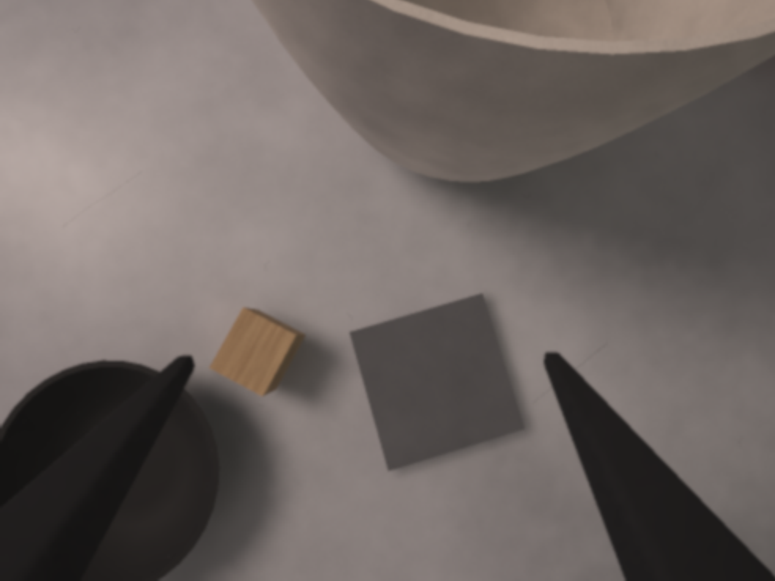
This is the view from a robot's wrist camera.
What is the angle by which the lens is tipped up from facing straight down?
5°.
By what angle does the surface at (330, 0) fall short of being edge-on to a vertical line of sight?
3°.
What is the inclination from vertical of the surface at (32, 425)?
35°.
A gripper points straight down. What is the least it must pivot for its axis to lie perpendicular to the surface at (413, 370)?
0°.
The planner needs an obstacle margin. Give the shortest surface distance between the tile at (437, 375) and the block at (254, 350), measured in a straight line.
2.3 centimeters.
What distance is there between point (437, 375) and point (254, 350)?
9.1 centimeters.
